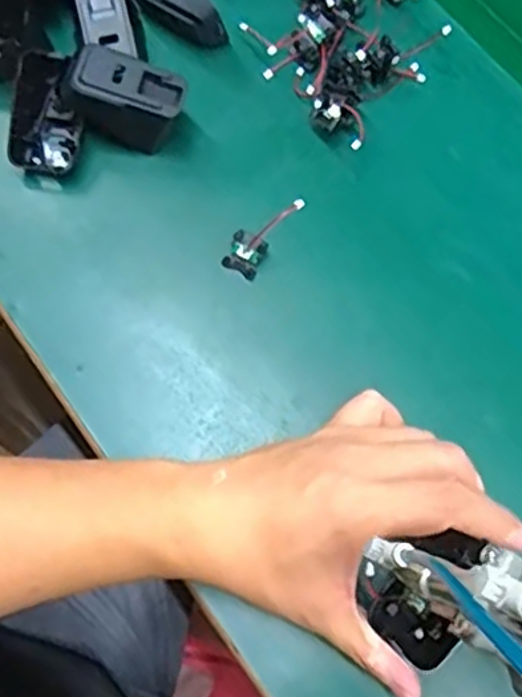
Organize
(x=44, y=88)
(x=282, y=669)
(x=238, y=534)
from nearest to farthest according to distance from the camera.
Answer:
(x=238, y=534) → (x=282, y=669) → (x=44, y=88)

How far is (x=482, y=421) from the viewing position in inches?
17.06

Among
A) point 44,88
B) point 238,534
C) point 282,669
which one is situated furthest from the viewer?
point 44,88

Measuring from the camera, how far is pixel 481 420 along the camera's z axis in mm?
433

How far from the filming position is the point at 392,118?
47.1 cm

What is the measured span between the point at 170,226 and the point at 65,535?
19.1 centimetres

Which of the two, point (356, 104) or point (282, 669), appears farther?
point (356, 104)

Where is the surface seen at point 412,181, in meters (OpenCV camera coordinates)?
(0.092, -0.101, 0.458)

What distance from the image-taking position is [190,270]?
0.45m

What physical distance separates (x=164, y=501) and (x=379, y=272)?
0.18 m

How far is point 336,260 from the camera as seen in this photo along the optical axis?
0.45 meters

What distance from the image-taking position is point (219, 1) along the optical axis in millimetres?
479

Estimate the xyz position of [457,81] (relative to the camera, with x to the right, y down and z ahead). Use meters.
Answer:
(0.128, -0.174, 0.491)

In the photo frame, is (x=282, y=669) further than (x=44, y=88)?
No

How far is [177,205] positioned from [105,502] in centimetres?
18.6

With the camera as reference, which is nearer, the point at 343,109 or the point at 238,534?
the point at 238,534

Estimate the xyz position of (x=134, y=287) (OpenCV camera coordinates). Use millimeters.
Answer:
(-74, -36, 450)

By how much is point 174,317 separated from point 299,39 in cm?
19.4

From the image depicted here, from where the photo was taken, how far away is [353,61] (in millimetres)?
470

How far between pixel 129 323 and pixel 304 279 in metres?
0.10

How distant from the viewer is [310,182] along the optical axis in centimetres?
45.9

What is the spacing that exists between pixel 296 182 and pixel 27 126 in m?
0.17

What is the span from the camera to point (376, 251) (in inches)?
17.79
